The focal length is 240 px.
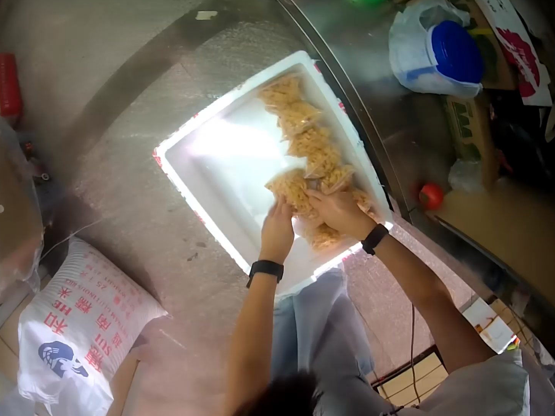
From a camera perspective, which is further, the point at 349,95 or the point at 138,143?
the point at 138,143

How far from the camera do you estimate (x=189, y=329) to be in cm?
77.2

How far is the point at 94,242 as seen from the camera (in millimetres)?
600

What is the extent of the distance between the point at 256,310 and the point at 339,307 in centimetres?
28.2

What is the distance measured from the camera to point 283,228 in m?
0.46

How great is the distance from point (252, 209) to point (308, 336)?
0.34m

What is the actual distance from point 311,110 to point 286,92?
6.3 cm

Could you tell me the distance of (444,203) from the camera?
0.49 meters

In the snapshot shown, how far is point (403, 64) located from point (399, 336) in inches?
44.42

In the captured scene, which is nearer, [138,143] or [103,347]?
[103,347]

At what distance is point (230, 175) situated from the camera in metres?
0.57

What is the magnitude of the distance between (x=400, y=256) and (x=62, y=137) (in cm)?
92.7

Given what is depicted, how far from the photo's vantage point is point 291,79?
1.405ft

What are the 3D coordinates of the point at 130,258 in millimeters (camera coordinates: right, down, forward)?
(-472, 160, 637)

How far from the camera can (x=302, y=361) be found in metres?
0.37

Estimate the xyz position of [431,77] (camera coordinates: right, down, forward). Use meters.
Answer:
(0.297, -0.252, 0.328)

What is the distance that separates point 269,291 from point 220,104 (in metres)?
0.34

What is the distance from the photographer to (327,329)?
17.68 inches

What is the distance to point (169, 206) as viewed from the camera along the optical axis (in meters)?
0.60

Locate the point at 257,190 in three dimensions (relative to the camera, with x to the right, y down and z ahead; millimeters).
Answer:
(-50, -43, 596)
